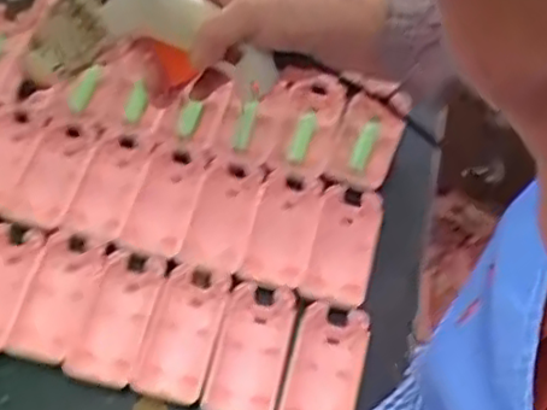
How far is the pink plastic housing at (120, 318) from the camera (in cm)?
52.1
